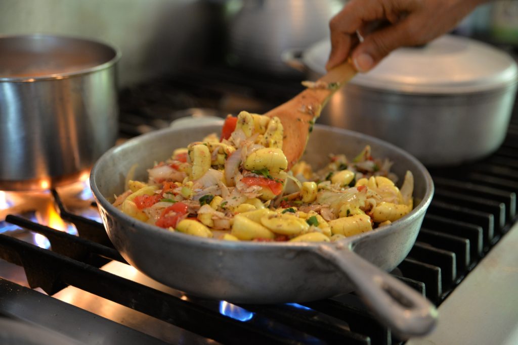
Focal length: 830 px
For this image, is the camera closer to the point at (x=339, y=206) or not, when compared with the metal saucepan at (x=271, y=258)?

No.

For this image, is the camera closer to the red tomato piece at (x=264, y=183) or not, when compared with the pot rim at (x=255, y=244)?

No.

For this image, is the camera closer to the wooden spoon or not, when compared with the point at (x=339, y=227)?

No.

